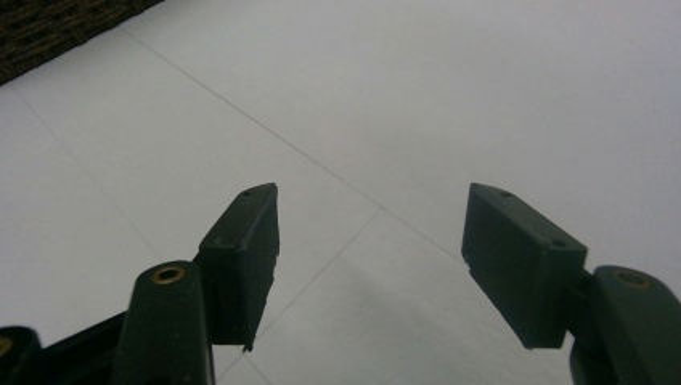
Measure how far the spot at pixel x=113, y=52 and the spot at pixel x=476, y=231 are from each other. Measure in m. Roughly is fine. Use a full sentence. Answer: Taking depth into account, the spot at pixel x=113, y=52 and the spot at pixel x=476, y=231 are 0.31 m apart.
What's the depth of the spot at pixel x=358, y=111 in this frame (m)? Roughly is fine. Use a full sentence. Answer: Seen from the camera, the spot at pixel x=358, y=111 lies at a depth of 0.22 m.
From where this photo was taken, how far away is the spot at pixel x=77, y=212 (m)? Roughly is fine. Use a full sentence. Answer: In this image, the depth of the spot at pixel x=77, y=212 is roughly 0.19 m.
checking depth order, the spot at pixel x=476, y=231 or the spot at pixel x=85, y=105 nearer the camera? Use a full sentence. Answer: Of the spot at pixel x=476, y=231 and the spot at pixel x=85, y=105, the lower depth value goes to the spot at pixel x=476, y=231.
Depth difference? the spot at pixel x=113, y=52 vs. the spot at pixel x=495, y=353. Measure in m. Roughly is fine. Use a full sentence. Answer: The range offset of the spot at pixel x=113, y=52 beyond the spot at pixel x=495, y=353 is 0.14 m.
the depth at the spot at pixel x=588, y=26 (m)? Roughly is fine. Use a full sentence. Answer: The spot at pixel x=588, y=26 is at a depth of 0.25 m.
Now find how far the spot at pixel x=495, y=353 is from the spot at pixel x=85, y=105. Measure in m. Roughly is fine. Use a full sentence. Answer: The segment joining the spot at pixel x=85, y=105 and the spot at pixel x=495, y=353 has a length of 0.29 m.
